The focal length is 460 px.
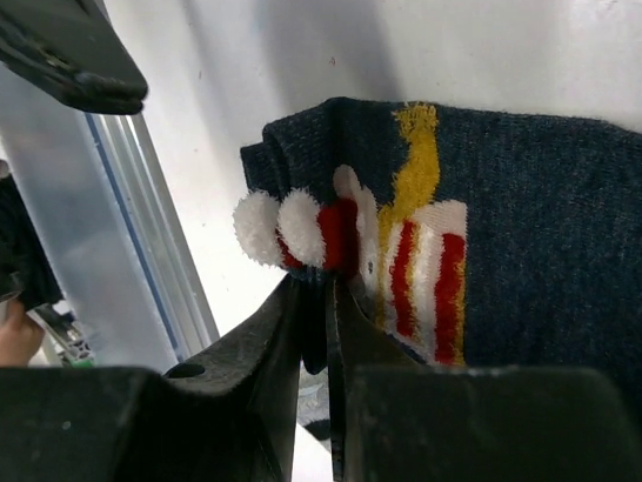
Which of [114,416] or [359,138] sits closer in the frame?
[114,416]

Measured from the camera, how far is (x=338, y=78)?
136 millimetres

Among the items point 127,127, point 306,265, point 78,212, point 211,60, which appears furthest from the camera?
point 78,212

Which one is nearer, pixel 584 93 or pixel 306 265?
pixel 584 93

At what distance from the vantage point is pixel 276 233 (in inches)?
5.03

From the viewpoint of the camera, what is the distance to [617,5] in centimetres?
7.9

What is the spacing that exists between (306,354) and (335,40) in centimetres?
9.3

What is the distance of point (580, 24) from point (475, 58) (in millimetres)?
23

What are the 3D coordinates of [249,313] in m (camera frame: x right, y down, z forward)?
(-0.037, 0.037, 0.241)

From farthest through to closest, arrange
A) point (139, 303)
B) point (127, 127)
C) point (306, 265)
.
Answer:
point (139, 303) > point (127, 127) > point (306, 265)

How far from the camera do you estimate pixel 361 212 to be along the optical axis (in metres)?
0.127

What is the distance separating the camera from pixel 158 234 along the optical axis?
299 millimetres

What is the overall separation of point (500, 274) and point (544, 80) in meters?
0.041

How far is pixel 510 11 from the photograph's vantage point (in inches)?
3.65

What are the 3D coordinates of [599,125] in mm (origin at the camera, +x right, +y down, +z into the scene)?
(51, -21, 82)

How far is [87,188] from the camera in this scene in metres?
0.393

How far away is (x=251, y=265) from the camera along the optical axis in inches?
8.70

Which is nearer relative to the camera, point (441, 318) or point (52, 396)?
point (52, 396)

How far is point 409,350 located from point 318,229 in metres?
0.040

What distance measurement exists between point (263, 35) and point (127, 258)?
0.867 ft

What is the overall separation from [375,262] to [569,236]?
5.0 cm

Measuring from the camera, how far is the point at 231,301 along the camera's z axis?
0.835ft

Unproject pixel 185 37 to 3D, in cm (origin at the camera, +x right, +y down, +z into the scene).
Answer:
(-5.7, -8.6, 19.3)
